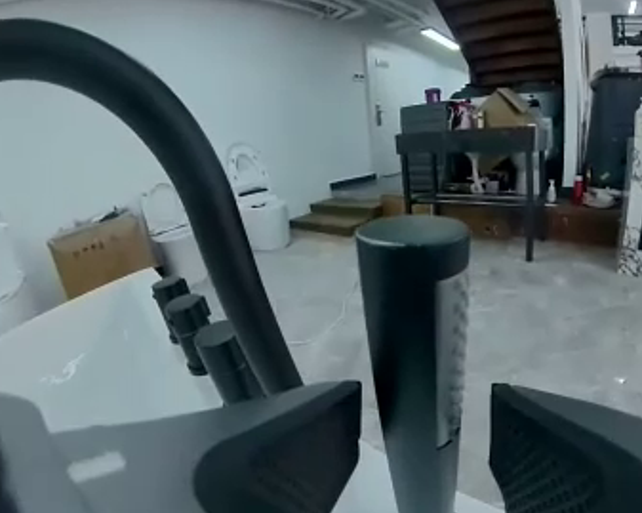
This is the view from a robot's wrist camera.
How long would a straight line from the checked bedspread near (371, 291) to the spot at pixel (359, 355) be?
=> checked bedspread not visible
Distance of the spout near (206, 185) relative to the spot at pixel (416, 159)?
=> roughly 8.7 ft
